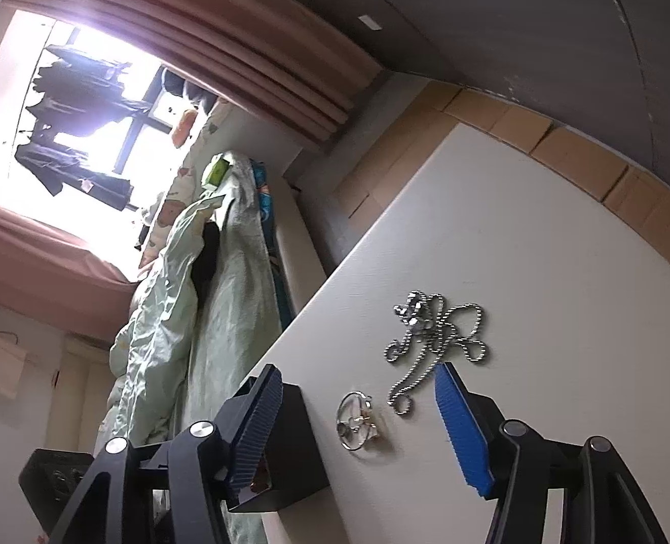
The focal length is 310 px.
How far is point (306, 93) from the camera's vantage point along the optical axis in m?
1.314

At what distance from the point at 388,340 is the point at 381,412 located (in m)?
0.057

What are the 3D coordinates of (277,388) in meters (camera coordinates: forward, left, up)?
(0.108, 0.022, -0.043)

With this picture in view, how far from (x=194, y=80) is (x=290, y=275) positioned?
1.109 metres

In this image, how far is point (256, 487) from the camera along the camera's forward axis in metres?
0.227

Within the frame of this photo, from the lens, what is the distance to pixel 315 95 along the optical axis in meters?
1.335

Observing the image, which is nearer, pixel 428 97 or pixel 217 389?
pixel 217 389

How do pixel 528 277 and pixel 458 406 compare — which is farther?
pixel 528 277

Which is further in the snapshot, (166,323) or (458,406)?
(166,323)

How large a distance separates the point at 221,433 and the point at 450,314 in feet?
0.563

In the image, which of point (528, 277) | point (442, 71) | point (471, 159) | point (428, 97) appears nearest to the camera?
point (528, 277)

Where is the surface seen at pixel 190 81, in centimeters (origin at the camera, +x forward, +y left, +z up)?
(128.3, 77.0, 100.2)

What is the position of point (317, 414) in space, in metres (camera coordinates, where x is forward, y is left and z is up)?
(0.274, 0.018, -0.135)

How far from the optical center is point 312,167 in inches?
65.46

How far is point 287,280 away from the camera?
2.636ft

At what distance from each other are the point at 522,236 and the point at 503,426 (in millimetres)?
148

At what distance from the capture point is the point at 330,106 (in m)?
1.389

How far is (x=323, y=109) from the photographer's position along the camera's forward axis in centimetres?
138.8

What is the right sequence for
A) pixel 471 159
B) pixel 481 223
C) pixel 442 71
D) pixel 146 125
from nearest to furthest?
pixel 481 223 → pixel 471 159 → pixel 442 71 → pixel 146 125

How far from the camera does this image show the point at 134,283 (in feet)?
5.497

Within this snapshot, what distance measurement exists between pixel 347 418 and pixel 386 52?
1480mm

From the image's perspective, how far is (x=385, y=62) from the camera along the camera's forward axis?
130.8 centimetres

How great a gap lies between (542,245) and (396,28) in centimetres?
107.9
